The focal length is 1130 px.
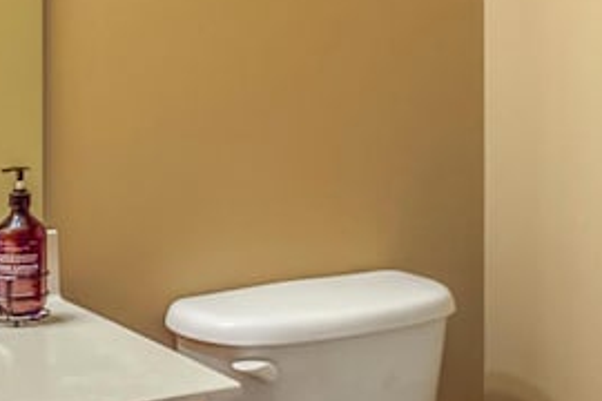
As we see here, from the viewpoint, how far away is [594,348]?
1.91m

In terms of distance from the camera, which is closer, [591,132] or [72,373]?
[72,373]

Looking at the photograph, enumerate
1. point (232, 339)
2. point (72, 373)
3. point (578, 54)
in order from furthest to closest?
point (578, 54) > point (232, 339) > point (72, 373)

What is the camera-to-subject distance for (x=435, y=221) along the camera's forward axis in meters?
2.05

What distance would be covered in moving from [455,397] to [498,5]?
722 mm

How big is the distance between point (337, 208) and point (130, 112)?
1.37ft

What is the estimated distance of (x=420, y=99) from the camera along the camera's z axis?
2.01 m

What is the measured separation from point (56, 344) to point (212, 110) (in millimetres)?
554

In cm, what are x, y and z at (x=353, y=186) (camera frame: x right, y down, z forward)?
(9, -2, 194)

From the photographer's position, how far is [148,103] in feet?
5.63

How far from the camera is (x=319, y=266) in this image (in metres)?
1.91

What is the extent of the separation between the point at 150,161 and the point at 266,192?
22 centimetres

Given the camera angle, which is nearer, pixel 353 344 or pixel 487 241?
pixel 353 344

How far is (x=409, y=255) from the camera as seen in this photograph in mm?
2019

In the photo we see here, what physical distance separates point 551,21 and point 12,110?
36.8 inches

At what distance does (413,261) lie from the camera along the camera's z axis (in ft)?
6.64

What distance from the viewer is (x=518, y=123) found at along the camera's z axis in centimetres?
205

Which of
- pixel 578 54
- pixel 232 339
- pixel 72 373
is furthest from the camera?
pixel 578 54

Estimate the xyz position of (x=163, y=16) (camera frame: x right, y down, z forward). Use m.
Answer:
(-0.21, -0.28, 1.73)

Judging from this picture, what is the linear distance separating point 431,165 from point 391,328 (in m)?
0.42

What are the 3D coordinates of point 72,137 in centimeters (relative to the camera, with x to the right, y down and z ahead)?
(-33, -9, 165)

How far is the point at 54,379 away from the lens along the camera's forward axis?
3.94ft

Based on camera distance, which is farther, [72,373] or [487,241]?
[487,241]
